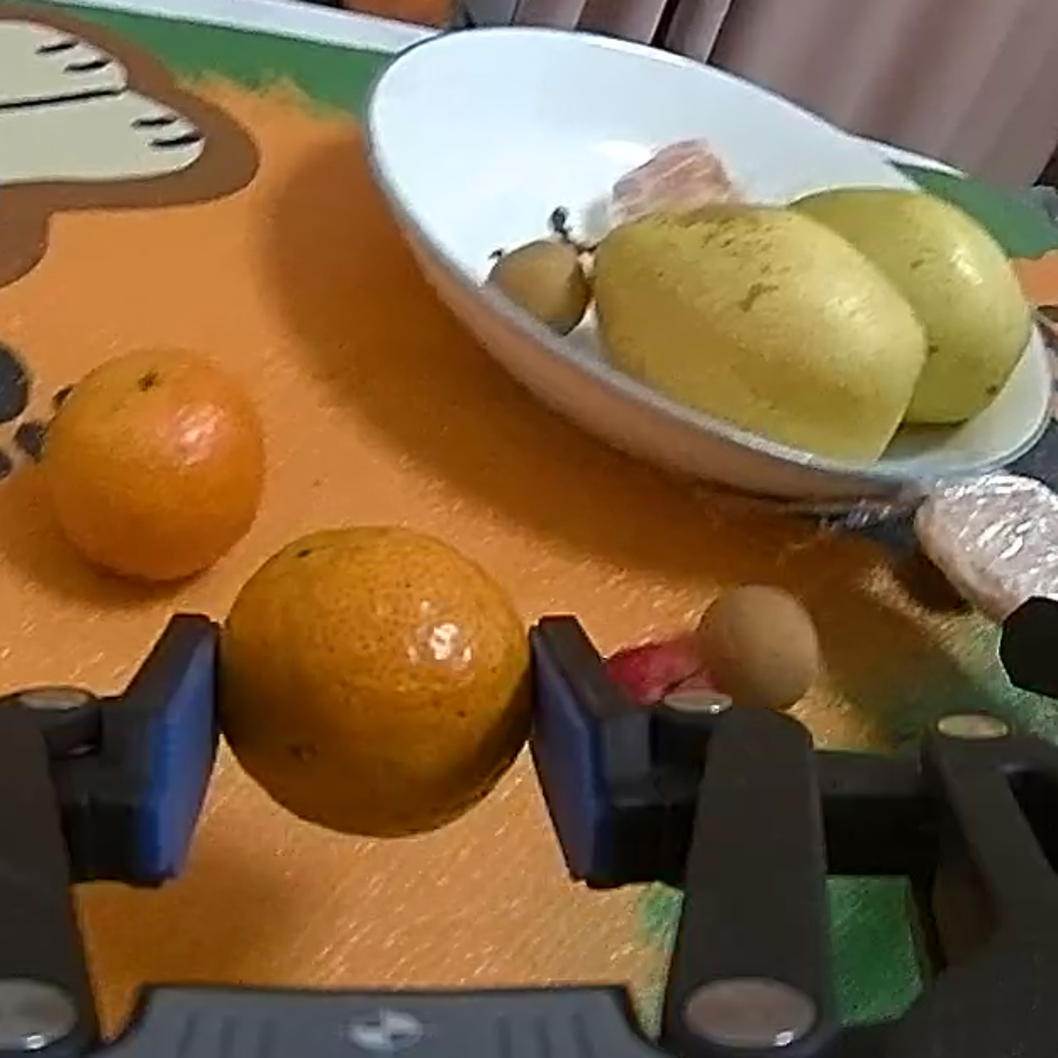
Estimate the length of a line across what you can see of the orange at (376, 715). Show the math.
True size ~ 3.5 cm
Endpoints: (376, 526), (376, 838)
Size in pixels = 838 - 526 = 312 px
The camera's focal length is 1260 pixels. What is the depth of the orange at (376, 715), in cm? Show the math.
Depth = focal length * true size / size in pixels = 1260 * 3.5 / 312 = 14.1 cm
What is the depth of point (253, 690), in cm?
13.4
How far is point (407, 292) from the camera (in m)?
0.33
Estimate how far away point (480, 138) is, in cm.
36.3
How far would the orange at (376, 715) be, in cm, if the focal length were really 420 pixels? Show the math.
Depth = focal length * true size / size in pixels = 420 * 3.5 / 312 = 4.7 cm
